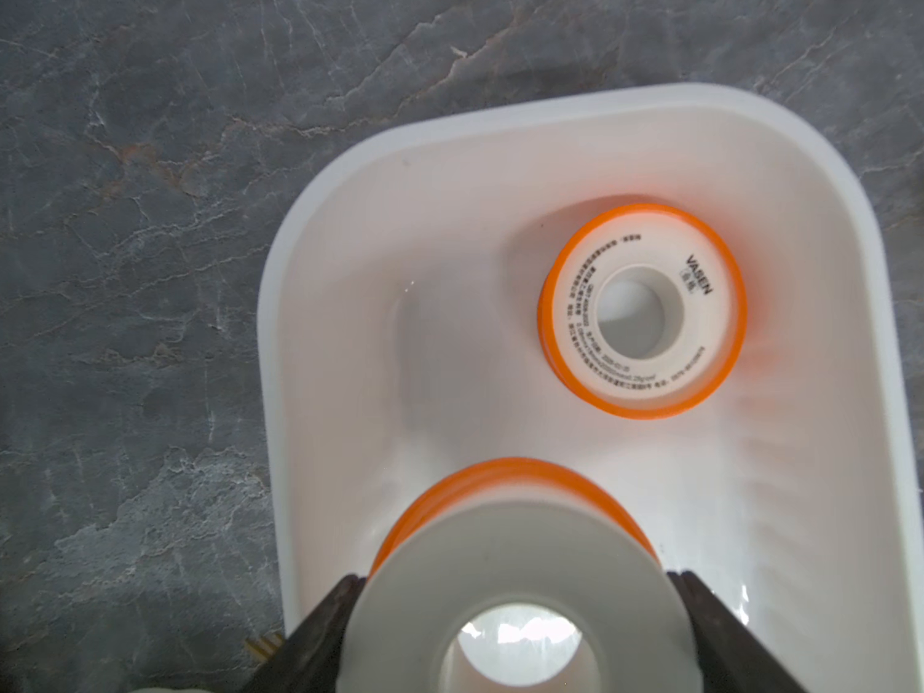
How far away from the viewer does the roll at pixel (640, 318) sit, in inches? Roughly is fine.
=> 6 inches
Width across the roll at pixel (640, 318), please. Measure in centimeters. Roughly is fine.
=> 7 centimeters
